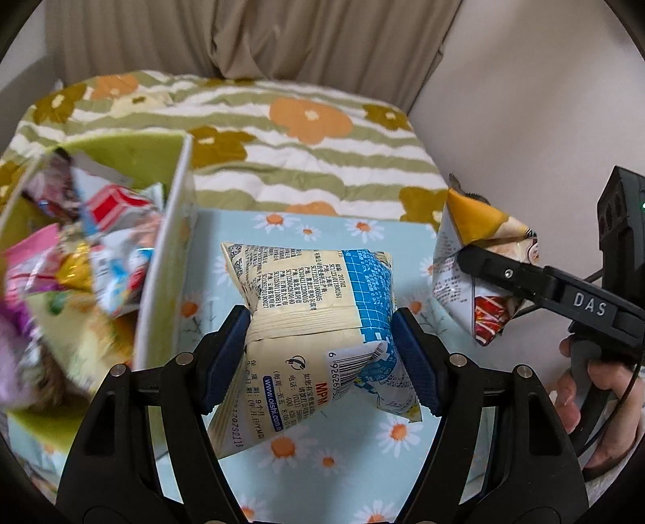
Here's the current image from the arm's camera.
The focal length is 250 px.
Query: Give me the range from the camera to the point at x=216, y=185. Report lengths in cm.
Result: Around 53.8 centimetres.
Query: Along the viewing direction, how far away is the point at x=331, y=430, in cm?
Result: 20.5 centimetres.
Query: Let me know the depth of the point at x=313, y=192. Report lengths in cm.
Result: About 62.7 centimetres from the camera.
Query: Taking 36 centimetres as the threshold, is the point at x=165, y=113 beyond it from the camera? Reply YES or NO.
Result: YES
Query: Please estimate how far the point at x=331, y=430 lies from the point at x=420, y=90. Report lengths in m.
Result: About 1.409 metres.
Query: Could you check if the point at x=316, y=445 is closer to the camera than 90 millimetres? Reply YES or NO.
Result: NO
